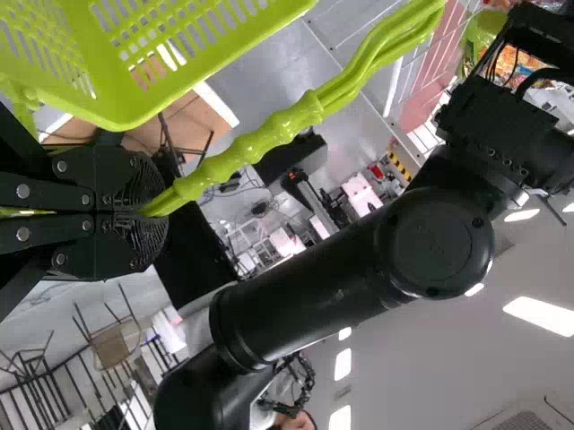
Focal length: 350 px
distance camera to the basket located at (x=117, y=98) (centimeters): 30.8
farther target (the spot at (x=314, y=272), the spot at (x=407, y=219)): spot at (x=314, y=272)
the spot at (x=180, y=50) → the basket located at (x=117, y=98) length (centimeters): 7.2
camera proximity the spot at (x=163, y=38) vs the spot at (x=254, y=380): spot at (x=163, y=38)
